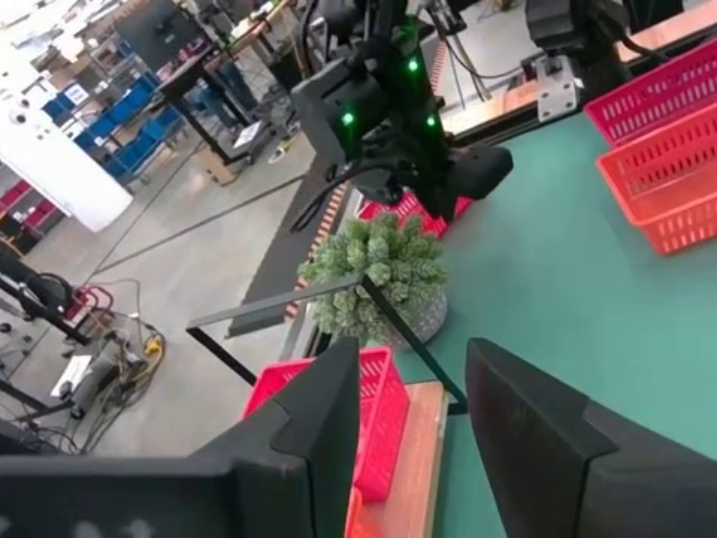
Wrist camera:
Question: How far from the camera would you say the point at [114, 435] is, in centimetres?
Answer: around 242.6 cm

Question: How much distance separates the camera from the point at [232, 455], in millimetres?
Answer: around 57 mm

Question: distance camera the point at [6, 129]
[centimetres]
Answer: around 433.1 cm

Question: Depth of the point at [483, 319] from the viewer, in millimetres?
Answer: around 490 mm

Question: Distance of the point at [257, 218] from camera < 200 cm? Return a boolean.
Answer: false

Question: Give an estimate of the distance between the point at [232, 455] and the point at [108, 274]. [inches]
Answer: around 185.8 in

